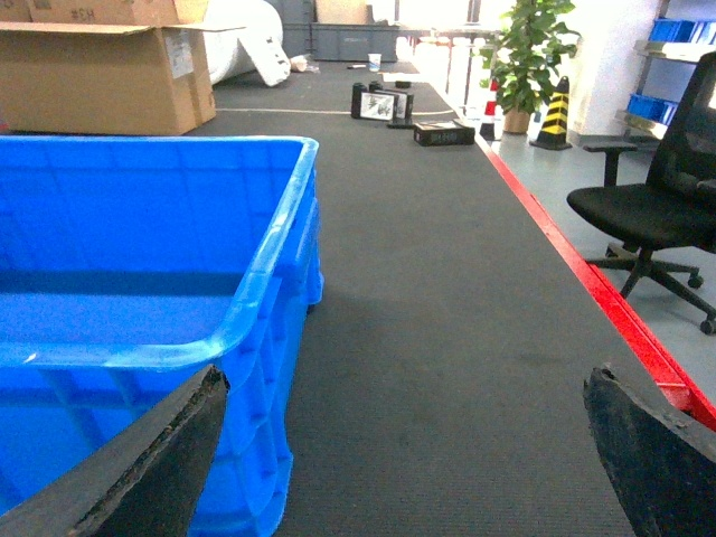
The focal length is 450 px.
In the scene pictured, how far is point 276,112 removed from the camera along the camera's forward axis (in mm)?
1433

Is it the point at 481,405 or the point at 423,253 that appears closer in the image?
the point at 481,405

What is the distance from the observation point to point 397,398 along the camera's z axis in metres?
0.391

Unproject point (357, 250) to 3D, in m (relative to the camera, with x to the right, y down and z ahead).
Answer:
(-0.012, -0.039, 0.637)

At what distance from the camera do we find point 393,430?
362mm

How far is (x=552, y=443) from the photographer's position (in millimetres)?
353

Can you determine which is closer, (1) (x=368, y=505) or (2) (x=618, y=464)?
(2) (x=618, y=464)

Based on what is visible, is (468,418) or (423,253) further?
(423,253)

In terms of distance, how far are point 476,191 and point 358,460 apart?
63.7 centimetres

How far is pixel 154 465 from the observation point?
0.073 m

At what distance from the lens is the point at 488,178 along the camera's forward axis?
0.920 meters

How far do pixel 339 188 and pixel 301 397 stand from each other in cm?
54.2

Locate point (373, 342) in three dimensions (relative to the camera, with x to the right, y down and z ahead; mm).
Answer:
(8, 67, 457)

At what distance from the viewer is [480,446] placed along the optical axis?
13.76 inches

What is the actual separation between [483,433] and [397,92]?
1.189 m

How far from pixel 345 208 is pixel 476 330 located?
37.6 cm

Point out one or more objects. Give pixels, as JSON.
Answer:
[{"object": "potted plant", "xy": [526, 56]}, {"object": "office chair", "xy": [659, 191]}]

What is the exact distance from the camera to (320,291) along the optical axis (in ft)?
1.660
